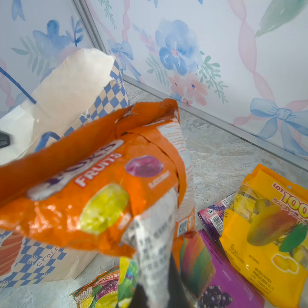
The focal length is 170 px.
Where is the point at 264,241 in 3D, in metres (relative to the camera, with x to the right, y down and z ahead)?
(0.174, 0.129, 0.265)

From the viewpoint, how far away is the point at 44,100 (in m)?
0.26

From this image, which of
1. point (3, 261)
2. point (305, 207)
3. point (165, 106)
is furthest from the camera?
point (305, 207)

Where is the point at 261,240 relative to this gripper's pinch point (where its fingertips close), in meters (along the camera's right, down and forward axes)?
(0.167, 0.077, 0.172)

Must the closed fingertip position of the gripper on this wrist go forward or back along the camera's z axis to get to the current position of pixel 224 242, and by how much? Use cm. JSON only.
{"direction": "forward", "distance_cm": 16.9}

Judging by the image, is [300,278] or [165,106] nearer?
[165,106]

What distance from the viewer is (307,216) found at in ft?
0.89

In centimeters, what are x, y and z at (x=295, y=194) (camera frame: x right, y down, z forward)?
(24.2, 6.5, 28.8)

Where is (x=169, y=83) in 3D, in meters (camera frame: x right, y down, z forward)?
(0.053, -0.222, 0.575)

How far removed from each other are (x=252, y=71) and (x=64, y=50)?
0.64m

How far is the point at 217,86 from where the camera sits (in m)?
0.45

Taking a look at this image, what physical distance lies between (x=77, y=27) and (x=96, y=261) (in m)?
0.73

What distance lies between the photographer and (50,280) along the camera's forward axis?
1.018 feet

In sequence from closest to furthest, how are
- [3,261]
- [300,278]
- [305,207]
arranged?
1. [3,261]
2. [300,278]
3. [305,207]

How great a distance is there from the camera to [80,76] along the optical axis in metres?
0.25

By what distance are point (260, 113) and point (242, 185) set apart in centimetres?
20.9

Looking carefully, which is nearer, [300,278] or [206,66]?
[300,278]

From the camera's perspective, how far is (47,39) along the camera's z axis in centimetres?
59.8

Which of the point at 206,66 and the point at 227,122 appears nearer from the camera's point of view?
the point at 206,66

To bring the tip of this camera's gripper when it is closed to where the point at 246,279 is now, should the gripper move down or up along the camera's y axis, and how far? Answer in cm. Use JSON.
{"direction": "down", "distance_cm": 13.0}

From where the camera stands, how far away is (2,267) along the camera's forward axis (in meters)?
0.22

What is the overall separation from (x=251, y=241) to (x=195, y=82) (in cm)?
39.7

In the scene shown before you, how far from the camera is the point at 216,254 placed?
28.1 centimetres

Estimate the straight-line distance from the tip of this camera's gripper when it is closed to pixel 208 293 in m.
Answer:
0.24

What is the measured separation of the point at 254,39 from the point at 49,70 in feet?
2.17

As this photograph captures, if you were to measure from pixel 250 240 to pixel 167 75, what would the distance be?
482 millimetres

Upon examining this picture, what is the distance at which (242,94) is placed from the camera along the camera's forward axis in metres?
0.42
